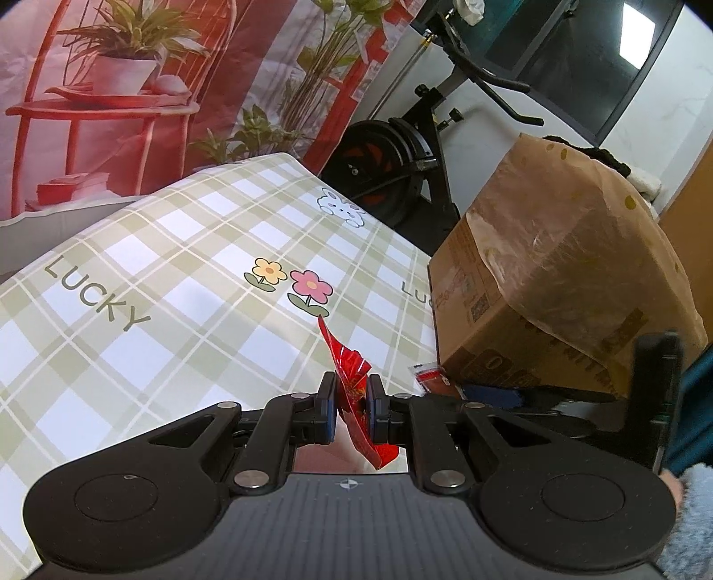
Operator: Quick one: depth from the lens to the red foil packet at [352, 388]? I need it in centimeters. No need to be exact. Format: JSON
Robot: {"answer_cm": 15}
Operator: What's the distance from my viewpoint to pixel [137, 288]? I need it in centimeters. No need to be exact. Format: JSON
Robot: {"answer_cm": 20}
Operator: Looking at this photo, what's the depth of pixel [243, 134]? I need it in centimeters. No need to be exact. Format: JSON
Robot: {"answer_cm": 78}
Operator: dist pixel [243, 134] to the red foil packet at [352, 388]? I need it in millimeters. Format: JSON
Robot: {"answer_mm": 853}
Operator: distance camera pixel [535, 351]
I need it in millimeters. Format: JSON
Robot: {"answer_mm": 256}
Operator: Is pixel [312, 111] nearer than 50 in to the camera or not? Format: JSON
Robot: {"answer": true}
